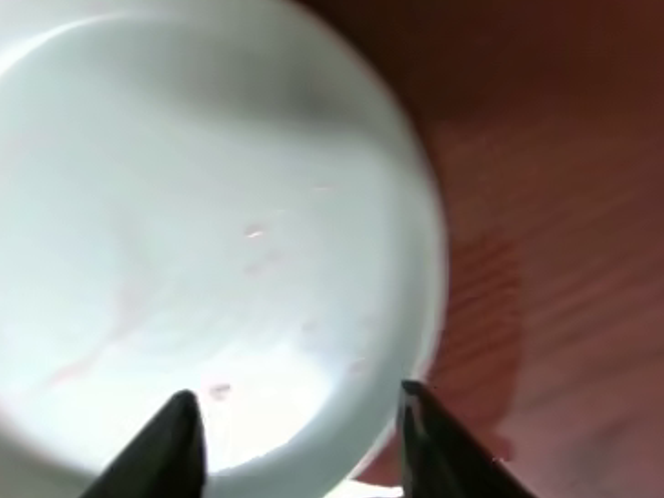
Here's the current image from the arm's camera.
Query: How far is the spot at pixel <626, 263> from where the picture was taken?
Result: 19.5cm
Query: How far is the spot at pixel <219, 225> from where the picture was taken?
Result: 19.4cm
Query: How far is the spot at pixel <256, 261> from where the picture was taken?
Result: 19.6cm
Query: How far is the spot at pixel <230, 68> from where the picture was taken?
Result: 18.2cm
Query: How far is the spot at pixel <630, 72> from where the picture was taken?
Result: 18.7cm
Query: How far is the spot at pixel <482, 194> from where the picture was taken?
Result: 19.5cm
